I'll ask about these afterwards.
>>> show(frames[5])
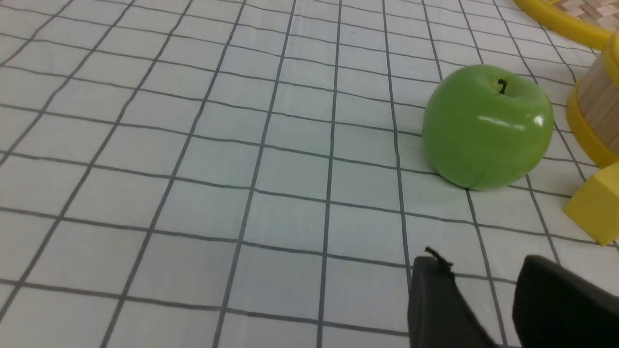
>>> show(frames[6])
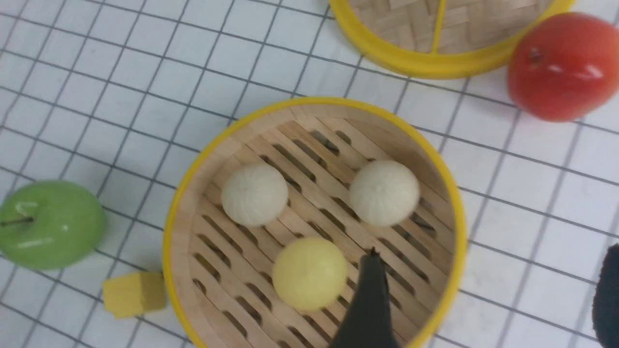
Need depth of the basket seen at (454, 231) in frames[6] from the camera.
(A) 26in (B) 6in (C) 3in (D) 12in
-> D
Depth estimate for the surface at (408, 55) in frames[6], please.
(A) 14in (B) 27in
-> A
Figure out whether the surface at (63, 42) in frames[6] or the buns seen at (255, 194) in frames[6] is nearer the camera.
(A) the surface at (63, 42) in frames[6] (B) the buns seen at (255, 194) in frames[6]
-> B
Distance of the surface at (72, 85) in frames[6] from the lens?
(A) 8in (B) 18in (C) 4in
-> B
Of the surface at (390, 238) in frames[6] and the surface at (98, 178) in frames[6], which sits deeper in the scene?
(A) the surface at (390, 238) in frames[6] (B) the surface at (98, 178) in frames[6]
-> B
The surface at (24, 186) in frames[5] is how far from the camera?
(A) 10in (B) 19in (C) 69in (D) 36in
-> A
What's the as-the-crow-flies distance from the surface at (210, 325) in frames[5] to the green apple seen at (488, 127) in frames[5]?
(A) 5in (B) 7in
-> B
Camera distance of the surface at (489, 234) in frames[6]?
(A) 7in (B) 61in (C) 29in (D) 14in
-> D
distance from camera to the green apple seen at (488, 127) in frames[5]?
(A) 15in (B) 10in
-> B
